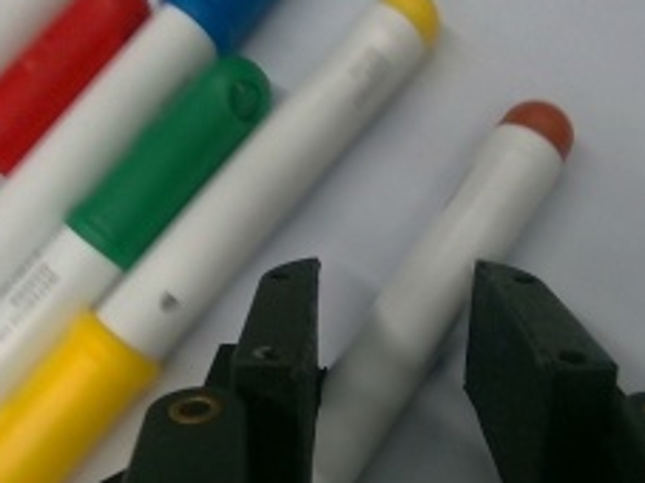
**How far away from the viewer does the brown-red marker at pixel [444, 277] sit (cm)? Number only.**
11.2

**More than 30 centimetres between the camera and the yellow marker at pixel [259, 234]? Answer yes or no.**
No

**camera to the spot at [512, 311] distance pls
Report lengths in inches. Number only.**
3.1

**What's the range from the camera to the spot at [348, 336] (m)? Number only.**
0.119

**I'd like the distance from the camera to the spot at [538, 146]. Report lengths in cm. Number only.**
11.8

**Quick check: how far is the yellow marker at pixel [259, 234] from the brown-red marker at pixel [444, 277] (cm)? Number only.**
3.5

